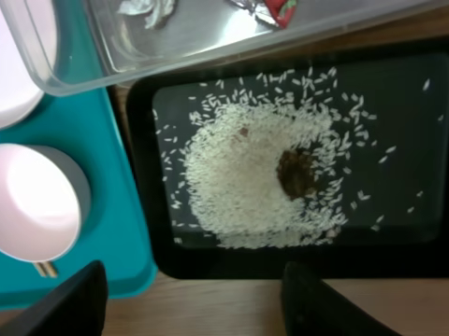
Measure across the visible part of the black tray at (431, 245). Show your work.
Actual size ≈ 19.3 cm
Edges: (308, 57), (336, 276)
Size in the image = sqrt((336 - 308)^2 + (276 - 57)^2) = 221 px
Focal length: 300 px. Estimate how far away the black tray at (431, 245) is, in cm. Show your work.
Distance = focal length * actual size / size in the image = 300 * 19.3 / 221 = 26.2 cm
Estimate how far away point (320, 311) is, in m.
0.067
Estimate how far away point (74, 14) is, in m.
0.267
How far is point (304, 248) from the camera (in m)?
0.295
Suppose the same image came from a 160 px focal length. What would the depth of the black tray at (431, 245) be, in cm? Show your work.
Distance = focal length * actual size / size in the image = 160 * 19.3 / 221 = 14.0 cm
